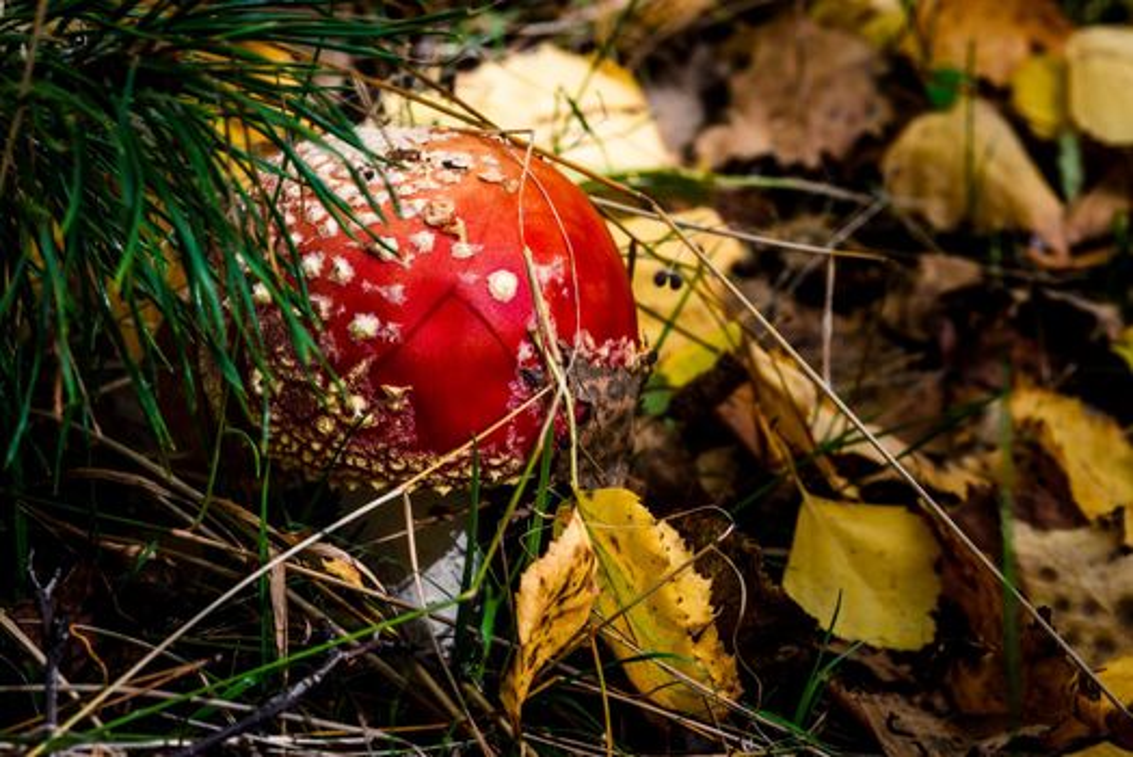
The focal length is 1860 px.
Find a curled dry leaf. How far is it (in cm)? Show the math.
Location: (820, 429)
Endpoints: (734, 394), (967, 492)
Apparent size = sqrt((967 - 734)**2 + (492 - 394)**2) = 253 px
Physical size ~ 6.3 cm
Distance from the camera = focal length * physical size / apparent size = 1860 * 6.3 / 253 = 46.3 cm
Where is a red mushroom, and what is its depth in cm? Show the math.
Location: (440, 306)
Endpoints: (271, 448), (582, 193)
Apparent size = sqrt((582 - 271)**2 + (448 - 193)**2) = 402 px
Physical size ~ 8.0 cm
Distance from the camera = focal length * physical size / apparent size = 1860 * 8.0 / 402 = 37.0 cm
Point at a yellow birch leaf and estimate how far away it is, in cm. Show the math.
Location: (656, 608)
Endpoints: (602, 489), (708, 716)
Apparent size = sqrt((708 - 602)**2 + (716 - 489)**2) = 251 px
Physical size ~ 4.9 cm
Distance from the camera = focal length * physical size / apparent size = 1860 * 4.9 / 251 = 36.3 cm
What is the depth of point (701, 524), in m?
0.384
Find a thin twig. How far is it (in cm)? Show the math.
Location: (48, 641)
Endpoints: (33, 552), (52, 732)
Apparent size = sqrt((52 - 33)**2 + (732 - 552)**2) = 181 px
Physical size ~ 3.4 cm
Distance from the camera = focal length * physical size / apparent size = 1860 * 3.4 / 181 = 34.9 cm
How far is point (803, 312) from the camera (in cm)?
55.9
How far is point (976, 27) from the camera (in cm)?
65.5
